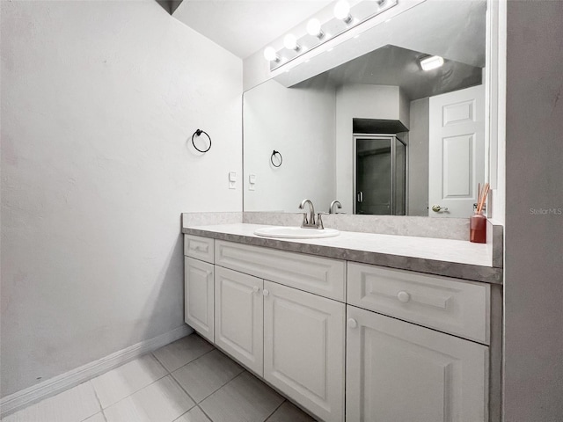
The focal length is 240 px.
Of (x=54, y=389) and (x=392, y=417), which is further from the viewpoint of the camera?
(x=54, y=389)

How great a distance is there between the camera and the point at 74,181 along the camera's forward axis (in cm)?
124

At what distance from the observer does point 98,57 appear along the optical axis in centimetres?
130

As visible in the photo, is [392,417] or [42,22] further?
[42,22]

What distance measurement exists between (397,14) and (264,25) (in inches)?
35.1

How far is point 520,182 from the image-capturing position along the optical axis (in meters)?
0.53

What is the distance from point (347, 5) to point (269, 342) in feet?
6.12

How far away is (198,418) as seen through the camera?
1.07 m

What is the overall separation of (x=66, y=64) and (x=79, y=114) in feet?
0.79

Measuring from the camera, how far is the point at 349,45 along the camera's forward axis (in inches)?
57.5

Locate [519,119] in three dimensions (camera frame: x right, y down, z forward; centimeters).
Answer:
(52, -20, 53)

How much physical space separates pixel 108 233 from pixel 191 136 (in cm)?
81

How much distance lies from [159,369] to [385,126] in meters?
1.90

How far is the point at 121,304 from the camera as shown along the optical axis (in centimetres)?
142

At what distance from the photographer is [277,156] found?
1.90 meters

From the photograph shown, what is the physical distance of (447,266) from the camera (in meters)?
0.66

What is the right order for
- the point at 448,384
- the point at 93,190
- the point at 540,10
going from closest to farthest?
the point at 540,10 < the point at 448,384 < the point at 93,190

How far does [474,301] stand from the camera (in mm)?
623

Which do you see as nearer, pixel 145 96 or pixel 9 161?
pixel 9 161

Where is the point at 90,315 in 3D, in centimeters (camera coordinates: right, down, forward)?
(-104, 57, 130)

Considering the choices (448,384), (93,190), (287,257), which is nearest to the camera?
(448,384)

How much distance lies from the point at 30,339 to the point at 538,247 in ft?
6.28

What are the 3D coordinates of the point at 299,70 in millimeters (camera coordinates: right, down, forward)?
(131, -1016, 1736)
